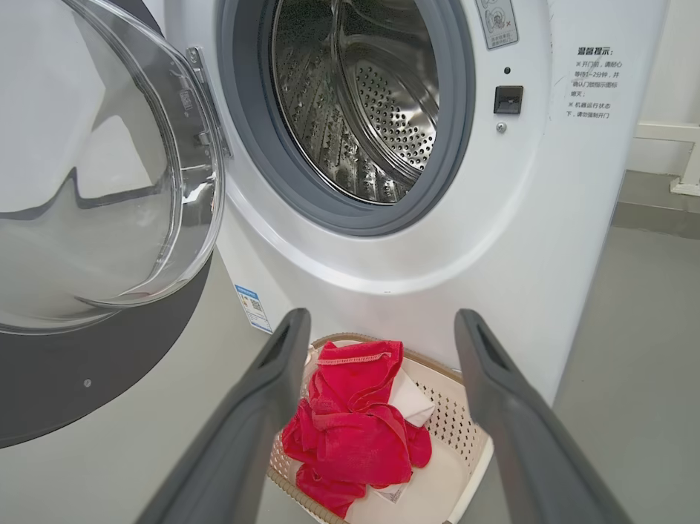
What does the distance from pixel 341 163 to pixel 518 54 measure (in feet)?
1.451

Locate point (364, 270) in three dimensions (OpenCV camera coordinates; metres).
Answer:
(0.021, 0.013, 0.522)

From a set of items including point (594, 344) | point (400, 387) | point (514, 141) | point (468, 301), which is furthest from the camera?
point (594, 344)

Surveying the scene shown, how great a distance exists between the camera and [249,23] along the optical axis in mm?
447

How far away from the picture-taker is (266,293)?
0.692 metres

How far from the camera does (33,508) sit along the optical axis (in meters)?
0.541

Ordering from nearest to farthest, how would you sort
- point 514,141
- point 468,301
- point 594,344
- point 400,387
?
1. point 514,141
2. point 468,301
3. point 400,387
4. point 594,344

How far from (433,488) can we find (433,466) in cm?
2.9

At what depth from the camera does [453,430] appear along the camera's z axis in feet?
1.634

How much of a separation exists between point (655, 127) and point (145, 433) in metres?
1.347

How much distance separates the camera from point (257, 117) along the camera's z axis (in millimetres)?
516

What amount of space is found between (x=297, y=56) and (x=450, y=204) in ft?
1.367

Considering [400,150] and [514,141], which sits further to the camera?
[400,150]

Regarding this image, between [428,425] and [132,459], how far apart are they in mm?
471

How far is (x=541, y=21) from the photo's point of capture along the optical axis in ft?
0.837

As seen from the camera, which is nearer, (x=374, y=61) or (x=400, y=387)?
(x=400, y=387)

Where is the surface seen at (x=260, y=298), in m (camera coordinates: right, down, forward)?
(-0.172, 0.071, 0.718)

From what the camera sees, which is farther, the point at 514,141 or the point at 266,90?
the point at 266,90

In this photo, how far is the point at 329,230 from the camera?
20.70 inches

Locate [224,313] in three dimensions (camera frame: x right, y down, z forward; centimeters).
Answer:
(-29.9, 12.3, 89.2)

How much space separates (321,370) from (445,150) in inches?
13.41

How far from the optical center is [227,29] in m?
0.440

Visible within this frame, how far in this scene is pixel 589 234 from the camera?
0.996 ft
